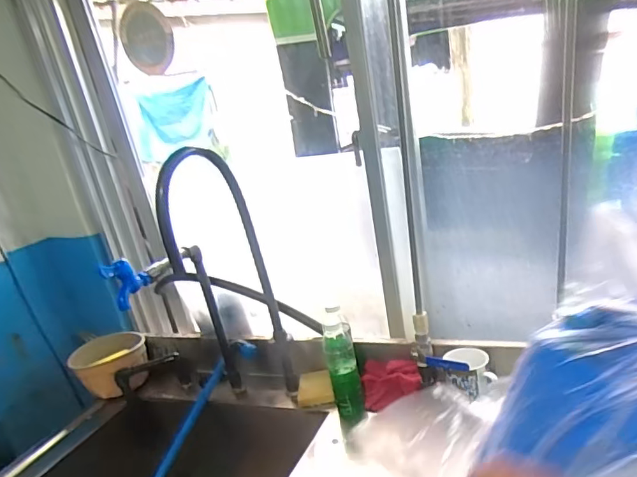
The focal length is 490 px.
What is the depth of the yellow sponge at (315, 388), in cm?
107.9
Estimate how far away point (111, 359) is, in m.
1.14
